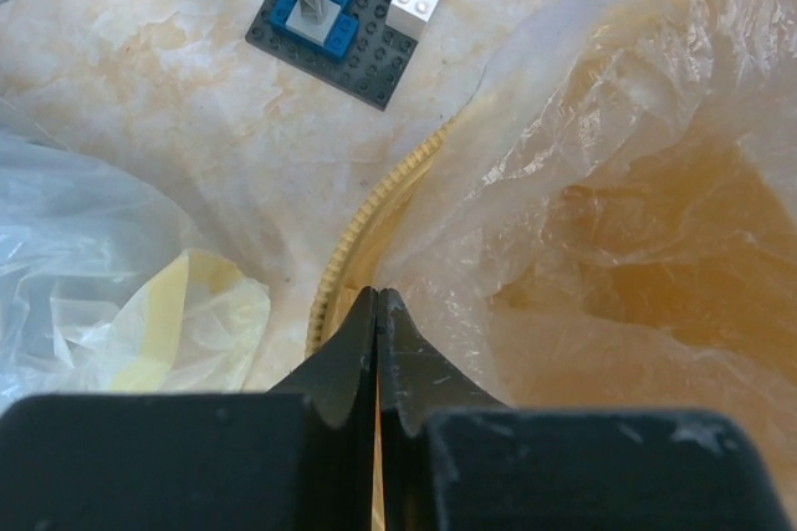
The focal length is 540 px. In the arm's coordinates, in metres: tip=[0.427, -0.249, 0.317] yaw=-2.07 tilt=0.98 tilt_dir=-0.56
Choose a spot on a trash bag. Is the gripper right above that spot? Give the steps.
Trash bag: at (639, 258)
Where the gripper would land: (347, 295)
Gap right in the image ≈ 0.159 m
Gap up in the image ≈ 0.021 m
Image right, in the arm's axes = (cos(yaw), sin(yaw)) = (cos(-2.07), sin(-2.07)) = (-0.479, -0.878)
Image up, in the arm's axes = (-sin(yaw), cos(yaw)) = (0.878, -0.479)
Move = gap right * image right + gap up * image up = 0.159 * (-0.479, -0.878) + 0.021 * (0.878, -0.479) = (-0.058, -0.150) m
Target = tip + move = (0.427, -0.249) + (-0.058, -0.150) = (0.369, -0.399) m
Length of the move = sqrt((-0.058)^2 + (-0.150)^2) = 0.161 m
Lined up (within 0.02 m)? 0.161 >= 0.02, so no
